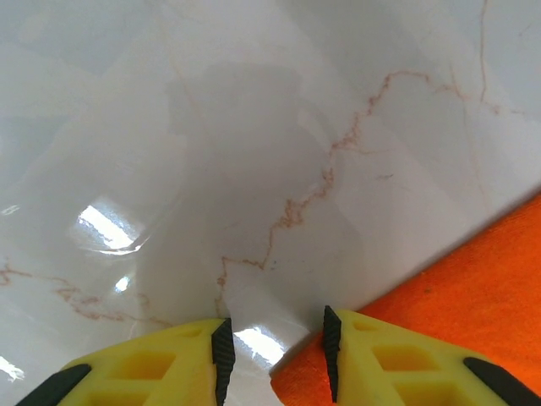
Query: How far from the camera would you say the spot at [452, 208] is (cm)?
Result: 8.3 cm.
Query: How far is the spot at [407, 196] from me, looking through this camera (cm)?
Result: About 8.1 cm from the camera.
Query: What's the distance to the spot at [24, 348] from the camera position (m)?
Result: Roughly 0.082 m from the viewpoint.
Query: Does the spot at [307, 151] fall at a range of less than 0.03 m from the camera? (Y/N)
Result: N
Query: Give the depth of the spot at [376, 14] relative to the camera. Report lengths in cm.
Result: Roughly 7.0 cm.
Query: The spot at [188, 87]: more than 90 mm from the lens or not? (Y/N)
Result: N
